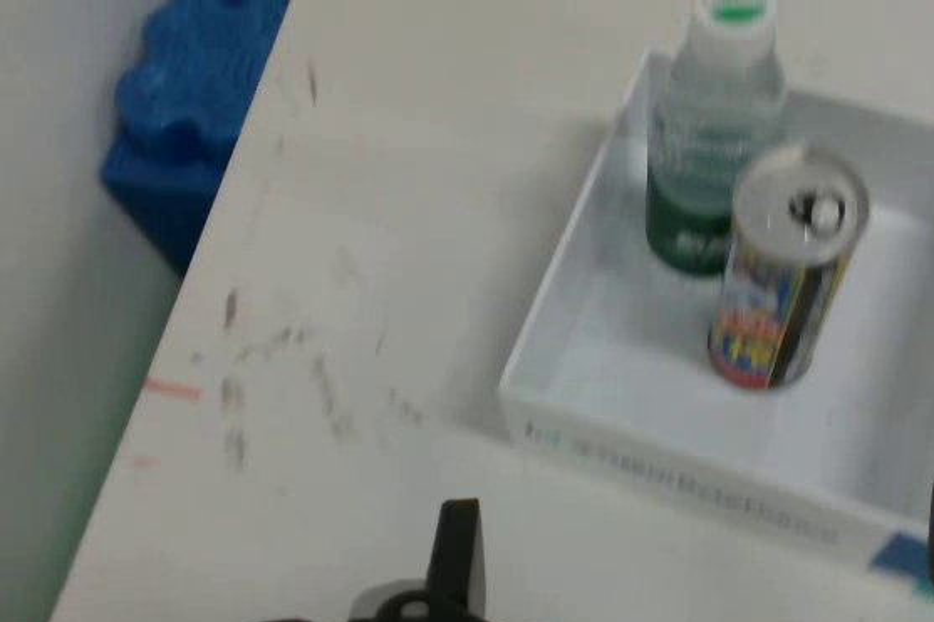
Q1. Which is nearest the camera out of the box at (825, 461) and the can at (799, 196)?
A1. The closer one is the can.

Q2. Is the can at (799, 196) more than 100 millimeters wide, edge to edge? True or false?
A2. false

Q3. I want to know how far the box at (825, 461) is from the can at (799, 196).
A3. Around 5.5 inches, point to point.

